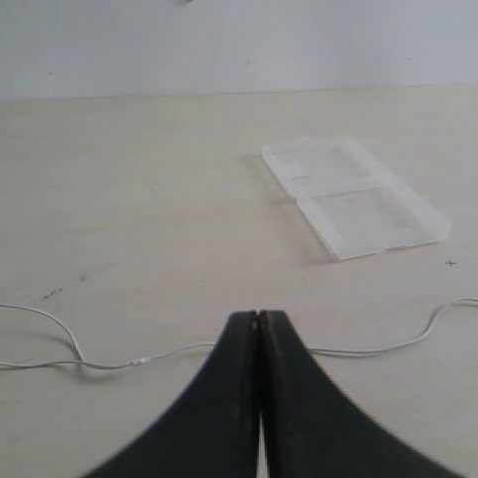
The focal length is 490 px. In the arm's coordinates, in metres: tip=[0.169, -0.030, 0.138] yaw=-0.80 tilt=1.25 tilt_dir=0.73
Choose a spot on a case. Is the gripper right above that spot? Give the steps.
Case: at (359, 195)
Going straight down, the gripper lands: below the image
Offset right in the image ≈ 0.128 m
Offset up in the image ≈ 0.324 m
Image right, in the arm's axes = (cos(yaw), sin(yaw)) = (cos(-0.80), sin(-0.80)) = (0.697, -0.717)
Image up, in the arm's axes = (-sin(yaw), cos(yaw)) = (0.717, 0.697)
Move = offset right · image right + offset up · image up = 0.128 · (0.697, -0.717) + 0.324 · (0.717, 0.697) = (0.322, 0.134) m
New position = tip + move = (0.169, -0.030) + (0.322, 0.134) = (0.491, 0.104) m
Length of the move = √(0.322² + 0.134²) = 0.349 m
Lined up (within 0.02 m)? 0.349 ≥ 0.02, so no
